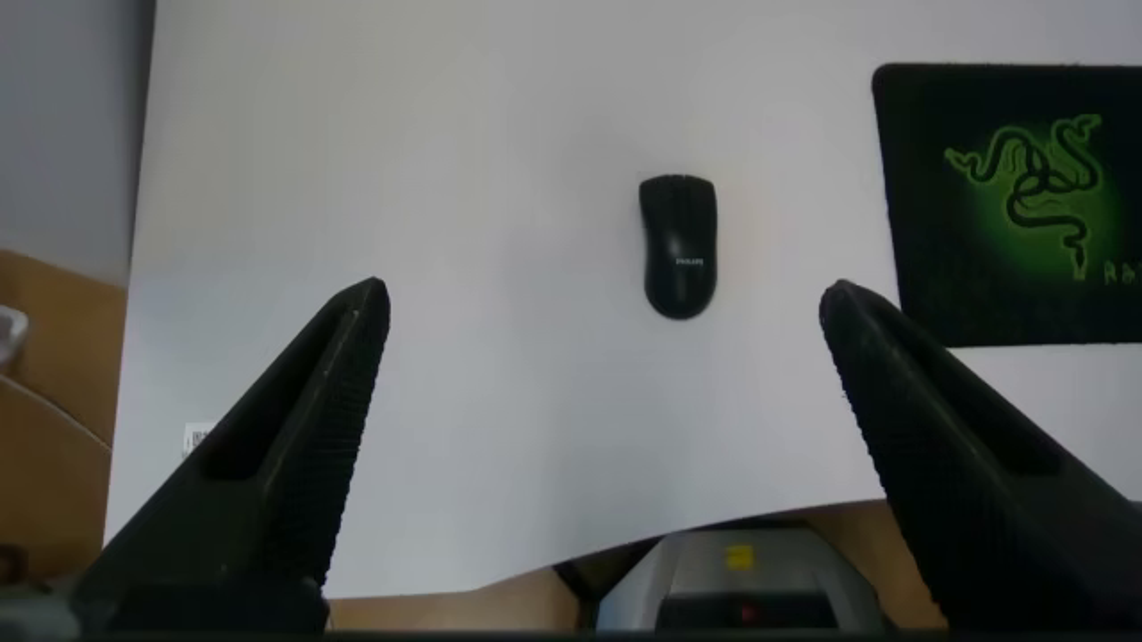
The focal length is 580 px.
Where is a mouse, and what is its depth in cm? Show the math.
Location: (675, 197)
Edge pixels: (678, 175), (678, 318)
Apparent size = 318 - 175 = 143 px
Actual size ~ 10.8 cm
Distance from the camera = focal length * actual size / apparent size = 580 * 10.8 / 143 = 43.8 cm
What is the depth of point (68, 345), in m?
1.059
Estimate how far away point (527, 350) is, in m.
0.432
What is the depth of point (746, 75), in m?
0.486
